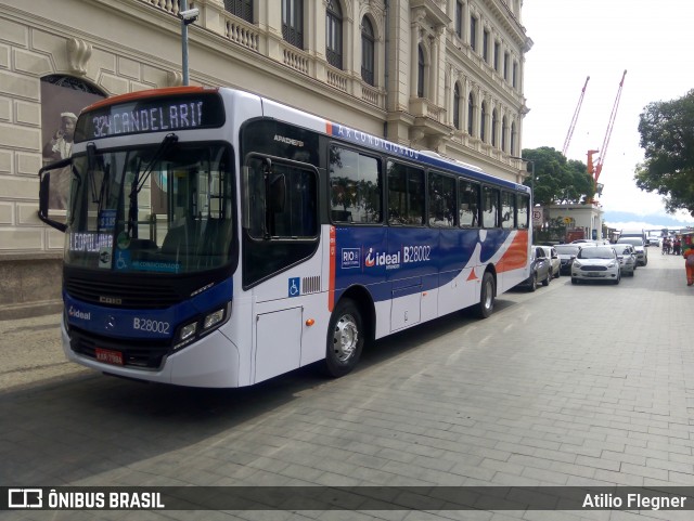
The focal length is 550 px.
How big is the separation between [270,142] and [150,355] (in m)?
2.48

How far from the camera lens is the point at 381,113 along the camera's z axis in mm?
23109

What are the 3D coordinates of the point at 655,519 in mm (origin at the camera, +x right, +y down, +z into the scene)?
(2086, 1752, 3738)

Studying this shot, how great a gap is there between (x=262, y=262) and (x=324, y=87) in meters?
14.8

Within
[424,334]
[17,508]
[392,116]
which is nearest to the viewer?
[17,508]

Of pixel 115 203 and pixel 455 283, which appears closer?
pixel 115 203

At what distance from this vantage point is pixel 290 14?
18.0m

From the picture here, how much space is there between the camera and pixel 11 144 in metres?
10.6

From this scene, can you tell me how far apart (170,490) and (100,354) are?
2.06 meters

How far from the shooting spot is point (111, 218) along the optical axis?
221 inches

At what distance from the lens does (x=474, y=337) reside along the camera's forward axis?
10.3 meters

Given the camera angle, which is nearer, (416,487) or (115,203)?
(416,487)

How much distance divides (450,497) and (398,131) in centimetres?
2114

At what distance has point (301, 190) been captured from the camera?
635cm

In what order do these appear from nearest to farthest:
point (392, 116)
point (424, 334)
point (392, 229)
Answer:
point (392, 229) < point (424, 334) < point (392, 116)

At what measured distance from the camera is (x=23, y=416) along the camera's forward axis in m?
5.77

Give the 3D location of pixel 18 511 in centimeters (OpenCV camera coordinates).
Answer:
(-231, 177, 390)

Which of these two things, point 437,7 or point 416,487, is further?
point 437,7

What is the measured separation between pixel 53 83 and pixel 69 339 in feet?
24.5

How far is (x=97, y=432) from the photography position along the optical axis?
5.34 metres

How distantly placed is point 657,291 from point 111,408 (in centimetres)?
1874

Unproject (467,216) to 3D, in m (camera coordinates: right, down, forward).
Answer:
(2.48, -0.91, 11.33)

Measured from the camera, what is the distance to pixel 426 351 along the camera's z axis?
358 inches
